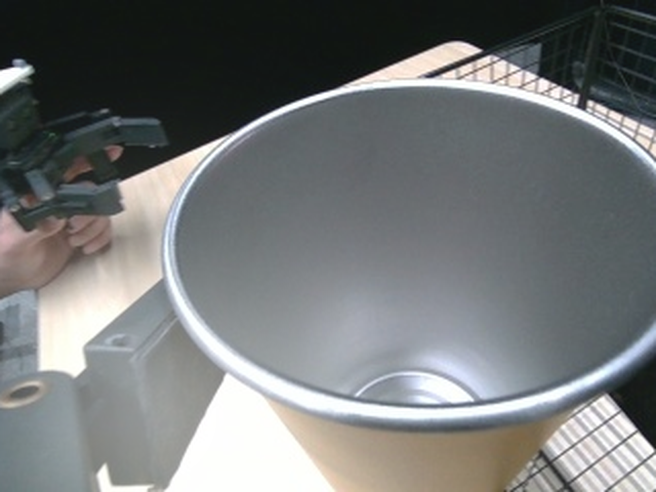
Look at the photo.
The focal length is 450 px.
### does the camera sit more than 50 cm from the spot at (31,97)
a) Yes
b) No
b

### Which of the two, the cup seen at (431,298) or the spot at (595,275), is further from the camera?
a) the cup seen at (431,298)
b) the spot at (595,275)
a

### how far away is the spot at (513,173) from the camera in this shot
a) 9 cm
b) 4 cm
a

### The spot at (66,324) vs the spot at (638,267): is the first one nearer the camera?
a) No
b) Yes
a

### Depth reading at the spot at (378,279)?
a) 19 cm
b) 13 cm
b

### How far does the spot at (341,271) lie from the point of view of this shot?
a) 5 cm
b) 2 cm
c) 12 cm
c

